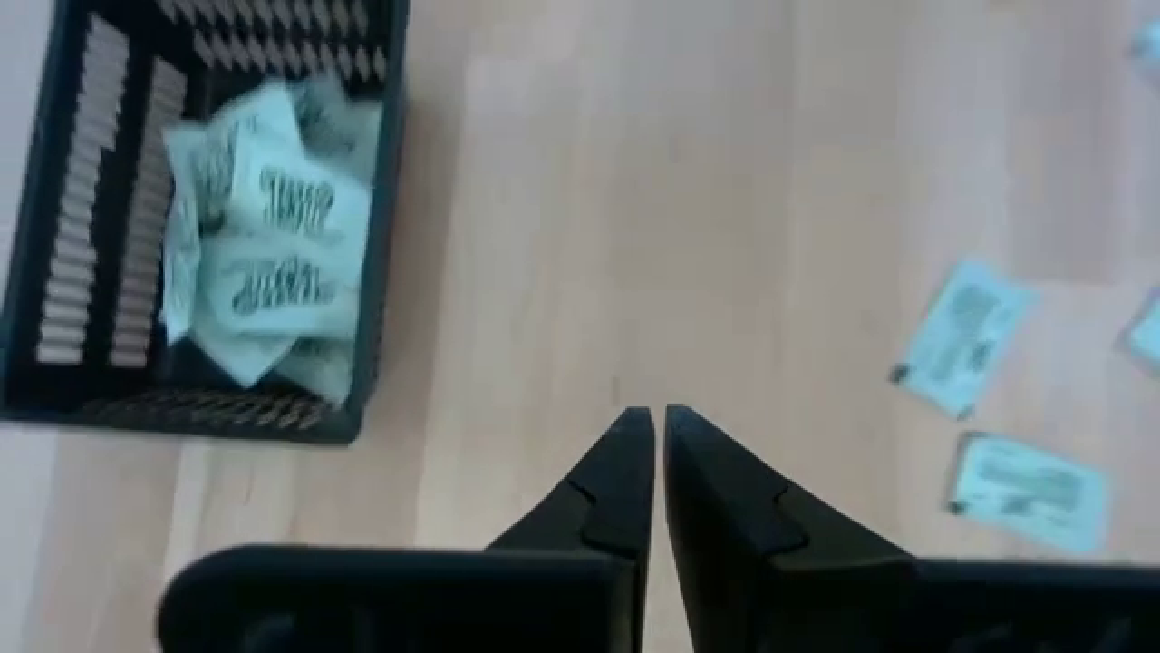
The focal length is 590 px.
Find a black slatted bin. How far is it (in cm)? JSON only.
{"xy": [151, 57], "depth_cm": 21.7}
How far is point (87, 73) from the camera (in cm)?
19.5
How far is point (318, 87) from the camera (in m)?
0.22
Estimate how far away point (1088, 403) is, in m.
0.24
